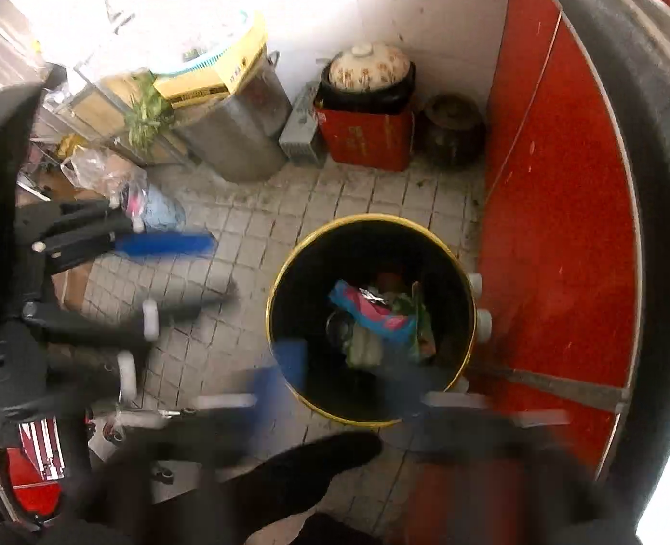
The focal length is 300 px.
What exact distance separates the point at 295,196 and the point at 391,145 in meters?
0.357

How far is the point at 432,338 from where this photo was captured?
1.446ft

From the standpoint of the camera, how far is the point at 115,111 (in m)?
0.663

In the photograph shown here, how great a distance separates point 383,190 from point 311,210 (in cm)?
23.7

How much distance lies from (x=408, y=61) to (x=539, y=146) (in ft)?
1.693

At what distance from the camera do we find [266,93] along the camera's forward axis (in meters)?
0.752

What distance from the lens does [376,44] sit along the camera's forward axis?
0.617m

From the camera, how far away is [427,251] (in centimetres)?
35.6

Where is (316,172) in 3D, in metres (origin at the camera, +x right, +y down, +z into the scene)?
(-0.061, -0.335, 0.954)

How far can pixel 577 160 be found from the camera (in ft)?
0.577

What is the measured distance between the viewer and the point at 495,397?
0.297m

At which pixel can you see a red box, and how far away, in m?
[366, 137], 0.764 m

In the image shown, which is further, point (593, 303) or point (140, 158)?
point (140, 158)

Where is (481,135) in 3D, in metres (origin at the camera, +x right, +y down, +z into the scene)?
(0.411, -0.388, 0.696)

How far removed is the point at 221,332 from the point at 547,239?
0.904 meters

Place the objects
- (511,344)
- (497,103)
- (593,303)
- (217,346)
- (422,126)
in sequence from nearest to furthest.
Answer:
(593,303), (511,344), (497,103), (422,126), (217,346)

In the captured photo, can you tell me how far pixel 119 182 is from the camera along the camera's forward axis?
0.857 m

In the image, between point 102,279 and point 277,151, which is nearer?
point 277,151
